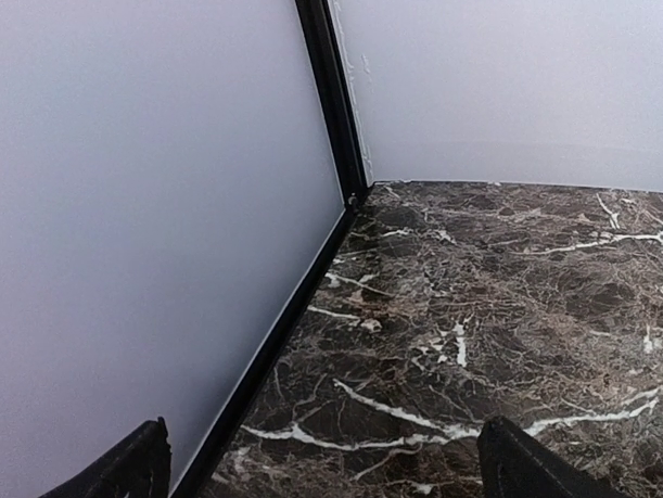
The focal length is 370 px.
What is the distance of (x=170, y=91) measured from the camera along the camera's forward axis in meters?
0.225

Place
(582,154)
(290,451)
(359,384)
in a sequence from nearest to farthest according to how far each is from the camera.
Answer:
(290,451) → (359,384) → (582,154)

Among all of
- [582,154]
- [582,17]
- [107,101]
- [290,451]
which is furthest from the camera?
[582,154]

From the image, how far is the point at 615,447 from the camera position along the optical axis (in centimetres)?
15.4

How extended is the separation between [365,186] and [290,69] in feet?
0.668

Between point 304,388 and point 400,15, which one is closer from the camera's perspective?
point 304,388

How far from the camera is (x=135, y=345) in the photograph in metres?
0.210

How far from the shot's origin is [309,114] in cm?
41.7

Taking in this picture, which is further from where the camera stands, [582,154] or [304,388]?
[582,154]

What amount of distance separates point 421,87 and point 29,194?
16.17 inches

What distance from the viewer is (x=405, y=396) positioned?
22.7 centimetres

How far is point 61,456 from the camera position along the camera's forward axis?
151mm

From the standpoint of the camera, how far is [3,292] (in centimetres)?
13.0

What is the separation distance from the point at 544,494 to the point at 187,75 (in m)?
0.294

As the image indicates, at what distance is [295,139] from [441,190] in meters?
0.181

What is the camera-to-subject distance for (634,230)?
293 mm

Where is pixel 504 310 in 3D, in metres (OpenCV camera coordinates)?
(0.133, 0.048, 0.264)

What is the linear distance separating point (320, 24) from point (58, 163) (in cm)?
34.1

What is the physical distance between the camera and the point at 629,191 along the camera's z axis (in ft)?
1.129

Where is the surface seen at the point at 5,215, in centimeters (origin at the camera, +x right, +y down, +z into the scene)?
(-15.6, -1.6, 13.0)

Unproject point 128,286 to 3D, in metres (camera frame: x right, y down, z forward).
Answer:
(-0.125, 0.024, 0.207)

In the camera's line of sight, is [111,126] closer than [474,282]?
Yes

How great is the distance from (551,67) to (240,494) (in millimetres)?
489
